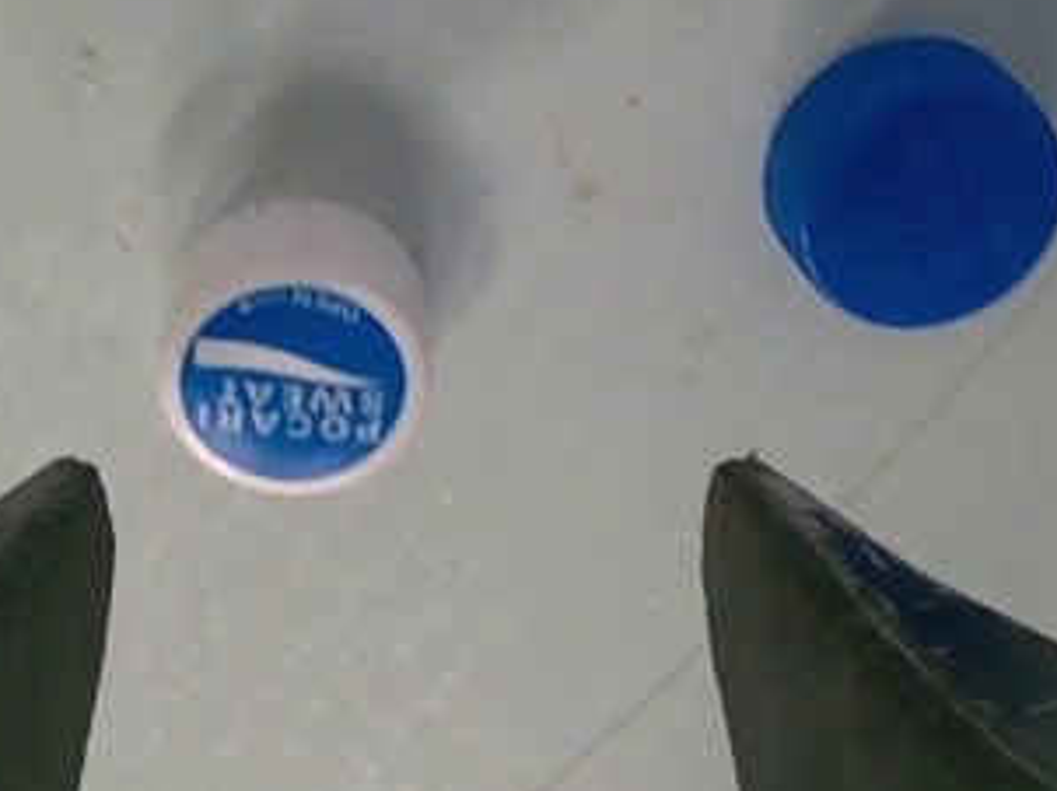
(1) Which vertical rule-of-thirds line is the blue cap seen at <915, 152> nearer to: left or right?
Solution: right
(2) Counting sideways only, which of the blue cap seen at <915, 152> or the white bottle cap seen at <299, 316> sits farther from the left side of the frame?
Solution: the blue cap
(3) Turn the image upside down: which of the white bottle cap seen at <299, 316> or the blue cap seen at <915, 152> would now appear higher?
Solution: the white bottle cap
